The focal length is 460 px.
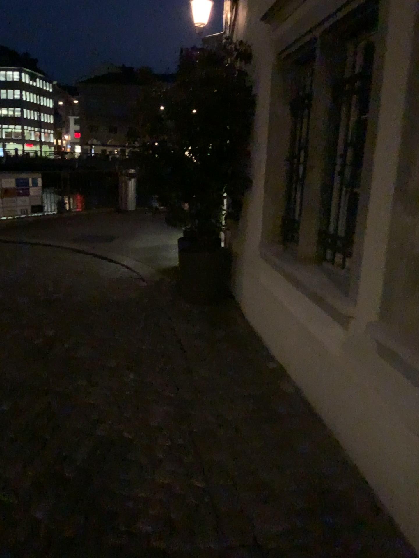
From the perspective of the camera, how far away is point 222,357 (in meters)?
3.42

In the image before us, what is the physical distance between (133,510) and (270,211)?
2658mm

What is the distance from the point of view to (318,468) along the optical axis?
6.91ft

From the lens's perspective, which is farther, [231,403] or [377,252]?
[231,403]

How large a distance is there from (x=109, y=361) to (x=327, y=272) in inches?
62.9

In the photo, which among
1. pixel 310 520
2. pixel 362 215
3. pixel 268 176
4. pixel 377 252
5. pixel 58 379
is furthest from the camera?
pixel 268 176

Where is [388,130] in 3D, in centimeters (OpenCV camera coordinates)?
(72, -57, 186)

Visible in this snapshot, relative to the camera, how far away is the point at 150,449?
224 centimetres

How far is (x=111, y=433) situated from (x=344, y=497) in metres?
1.14

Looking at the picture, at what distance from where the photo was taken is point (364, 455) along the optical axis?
2.01 m

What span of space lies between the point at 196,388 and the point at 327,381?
85cm

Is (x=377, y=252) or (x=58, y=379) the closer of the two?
(x=377, y=252)

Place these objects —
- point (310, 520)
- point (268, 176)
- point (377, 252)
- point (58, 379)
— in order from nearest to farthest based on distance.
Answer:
point (310, 520), point (377, 252), point (58, 379), point (268, 176)

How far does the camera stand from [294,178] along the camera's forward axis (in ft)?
11.4

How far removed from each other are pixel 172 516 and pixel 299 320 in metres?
1.44

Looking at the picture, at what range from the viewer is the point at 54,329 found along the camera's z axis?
3.84 metres

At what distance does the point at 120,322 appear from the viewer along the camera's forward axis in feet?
13.4

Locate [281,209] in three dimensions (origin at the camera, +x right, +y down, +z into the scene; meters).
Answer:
(0.58, -0.51, 3.71)

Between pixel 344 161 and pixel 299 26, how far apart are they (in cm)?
110

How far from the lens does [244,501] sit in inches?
75.2

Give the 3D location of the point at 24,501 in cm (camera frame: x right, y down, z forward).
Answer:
(-73, 90, 183)

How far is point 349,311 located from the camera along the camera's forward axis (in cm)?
222

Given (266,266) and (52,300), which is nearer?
(266,266)
